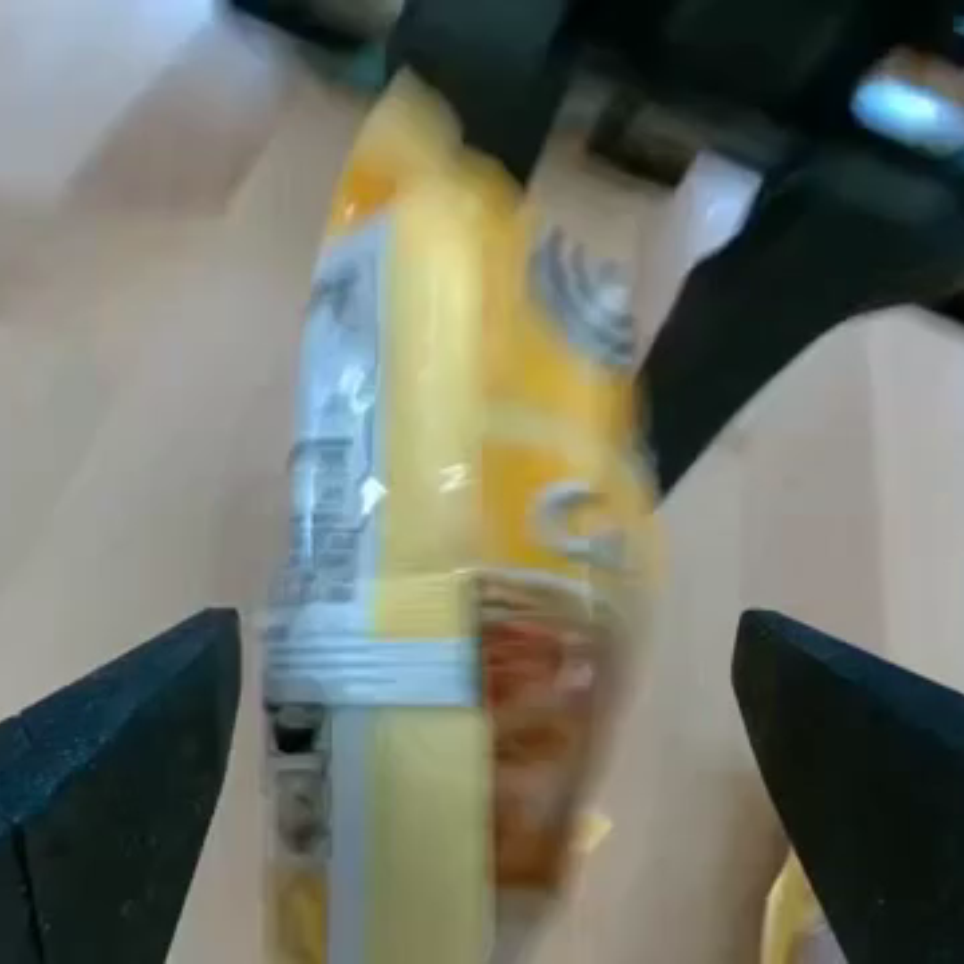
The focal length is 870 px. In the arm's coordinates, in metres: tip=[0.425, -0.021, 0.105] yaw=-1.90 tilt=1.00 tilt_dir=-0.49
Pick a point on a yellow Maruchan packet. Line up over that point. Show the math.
Yellow Maruchan packet: at (469, 486)
Spot straight below the gripper: (332, 852)
Gap right in the image ≈ -0.006 m (measured in the arm's xy plane; from this camera angle, the point appears right of the landing spot)
Gap up in the image ≈ 0.013 m
Image right, in the arm's axes = (cos(yaw), sin(yaw)) = (cos(-1.90), sin(-1.90)) = (-0.323, -0.946)
Image up, in the arm's axes = (-sin(yaw), cos(yaw)) = (0.946, -0.323)
Move = gap right * image right + gap up * image up = -0.006 * (-0.323, -0.946) + 0.013 * (0.946, -0.323) = (0.014, 0.001) m
Target = tip + move = (0.425, -0.021) + (0.014, 0.001) = (0.439, -0.020) m
Distance to move = sqrt(0.014^2 + 0.001^2) = 0.014 m
Lined up already (within 0.02 m)? 0.014 < 0.02, so yes
